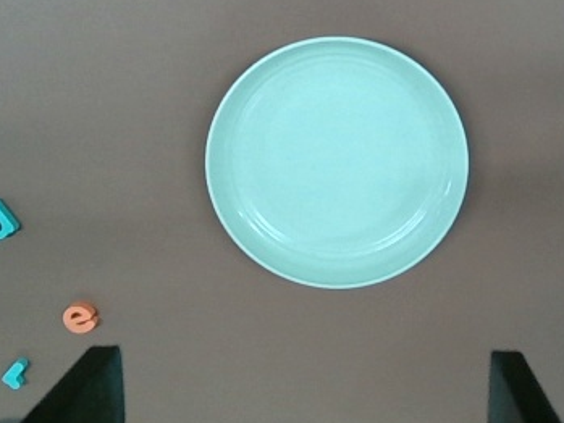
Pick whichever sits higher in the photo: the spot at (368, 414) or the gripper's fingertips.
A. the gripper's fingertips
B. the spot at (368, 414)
A
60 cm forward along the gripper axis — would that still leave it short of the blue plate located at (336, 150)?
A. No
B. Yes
A
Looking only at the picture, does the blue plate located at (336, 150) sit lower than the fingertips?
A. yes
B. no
B
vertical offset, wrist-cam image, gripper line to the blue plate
1.0 cm up
